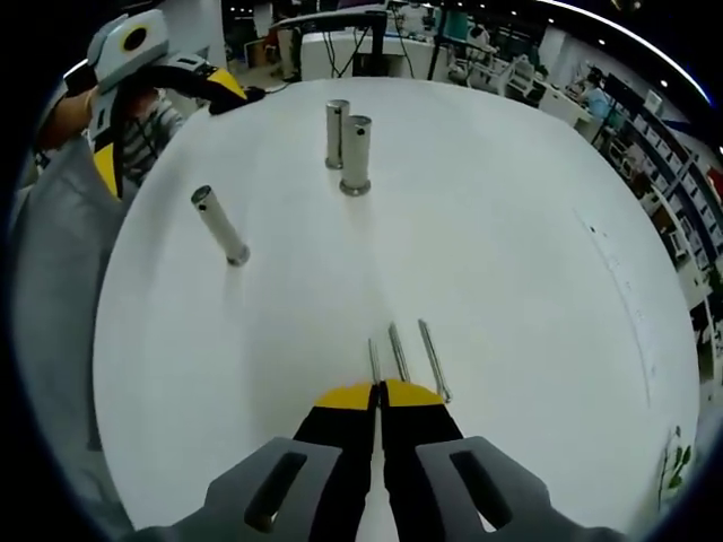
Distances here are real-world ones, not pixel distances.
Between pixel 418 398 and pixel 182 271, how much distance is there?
186mm

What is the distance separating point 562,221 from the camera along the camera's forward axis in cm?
21.1

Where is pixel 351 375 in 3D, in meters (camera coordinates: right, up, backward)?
(-0.012, -0.055, -0.125)

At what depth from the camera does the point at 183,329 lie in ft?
0.409

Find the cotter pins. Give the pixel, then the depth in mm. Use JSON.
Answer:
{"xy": [398, 353], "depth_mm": 133}

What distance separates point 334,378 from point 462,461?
0.088 m

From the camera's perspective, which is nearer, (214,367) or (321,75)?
(214,367)

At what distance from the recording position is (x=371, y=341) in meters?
0.136

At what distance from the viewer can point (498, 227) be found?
0.190 metres

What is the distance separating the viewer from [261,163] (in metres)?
0.211

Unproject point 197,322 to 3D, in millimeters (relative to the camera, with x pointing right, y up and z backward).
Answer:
(-119, -31, -129)

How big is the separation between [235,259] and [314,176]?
105 millimetres

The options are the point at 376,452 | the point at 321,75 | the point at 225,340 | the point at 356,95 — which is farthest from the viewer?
the point at 321,75

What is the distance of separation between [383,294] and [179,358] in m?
0.148

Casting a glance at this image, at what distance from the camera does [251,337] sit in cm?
12.9

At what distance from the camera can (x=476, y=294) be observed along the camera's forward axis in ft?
0.512

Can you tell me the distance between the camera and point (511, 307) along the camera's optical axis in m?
0.153

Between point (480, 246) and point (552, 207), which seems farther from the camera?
point (552, 207)
